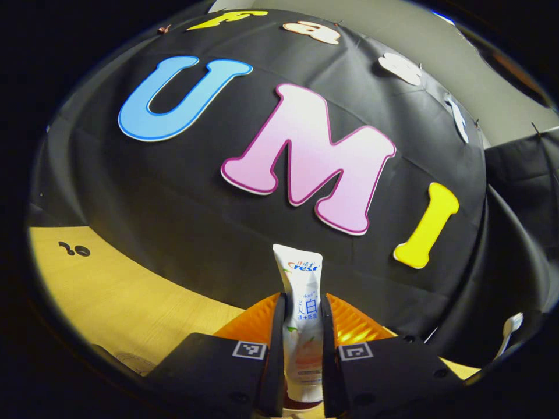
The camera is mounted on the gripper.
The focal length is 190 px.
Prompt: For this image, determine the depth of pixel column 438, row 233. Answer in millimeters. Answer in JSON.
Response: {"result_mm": 437}

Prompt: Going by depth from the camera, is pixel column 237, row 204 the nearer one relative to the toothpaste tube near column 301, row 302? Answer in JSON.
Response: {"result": false}

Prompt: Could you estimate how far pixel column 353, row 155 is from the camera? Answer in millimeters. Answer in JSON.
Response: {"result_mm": 393}

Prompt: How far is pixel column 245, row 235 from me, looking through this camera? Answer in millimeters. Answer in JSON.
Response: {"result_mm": 399}

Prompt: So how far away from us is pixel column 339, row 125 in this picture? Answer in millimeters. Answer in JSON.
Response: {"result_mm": 381}

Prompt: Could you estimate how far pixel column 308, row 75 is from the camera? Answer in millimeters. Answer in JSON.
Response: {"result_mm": 367}

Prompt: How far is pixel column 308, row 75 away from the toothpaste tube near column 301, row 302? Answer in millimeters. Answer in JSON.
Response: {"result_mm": 540}

